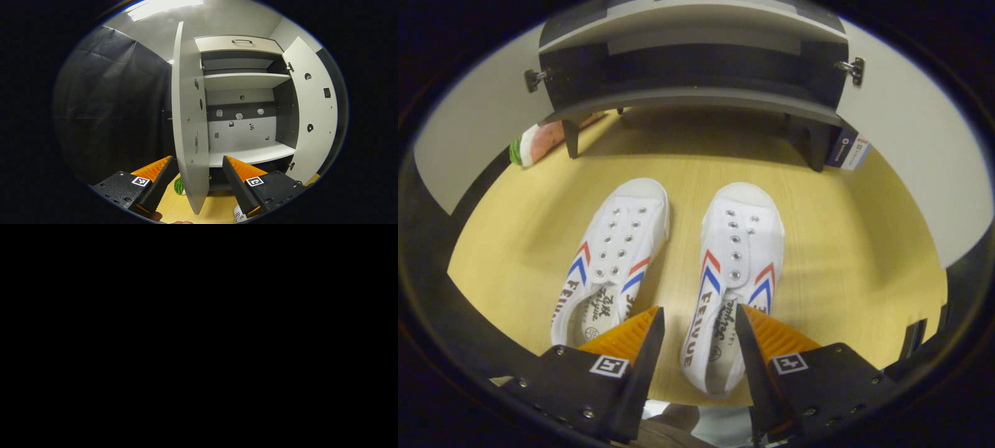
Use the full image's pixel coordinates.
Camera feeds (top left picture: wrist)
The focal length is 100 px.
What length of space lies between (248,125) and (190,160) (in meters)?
0.449

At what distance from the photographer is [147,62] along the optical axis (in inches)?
23.95

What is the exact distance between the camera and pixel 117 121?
0.398 meters

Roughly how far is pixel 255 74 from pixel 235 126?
32.6 centimetres

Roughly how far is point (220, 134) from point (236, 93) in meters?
0.276

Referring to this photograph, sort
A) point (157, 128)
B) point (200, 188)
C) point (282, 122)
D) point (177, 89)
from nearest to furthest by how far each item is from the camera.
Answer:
point (177, 89) → point (200, 188) → point (282, 122) → point (157, 128)

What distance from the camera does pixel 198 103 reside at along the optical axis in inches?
10.10

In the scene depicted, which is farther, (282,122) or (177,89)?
(282,122)

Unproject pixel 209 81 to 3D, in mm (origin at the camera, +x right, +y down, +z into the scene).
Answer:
(46, -156, 415)

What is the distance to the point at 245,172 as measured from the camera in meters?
0.087

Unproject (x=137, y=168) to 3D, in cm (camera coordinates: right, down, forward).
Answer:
(-40.7, 41.0, 46.6)

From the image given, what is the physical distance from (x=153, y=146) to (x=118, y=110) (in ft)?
1.341

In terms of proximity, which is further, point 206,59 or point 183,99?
point 206,59

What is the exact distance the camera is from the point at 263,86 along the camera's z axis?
462mm

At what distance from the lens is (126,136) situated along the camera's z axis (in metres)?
0.448

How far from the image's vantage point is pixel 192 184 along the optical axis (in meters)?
0.160

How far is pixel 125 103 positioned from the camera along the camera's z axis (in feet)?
1.508
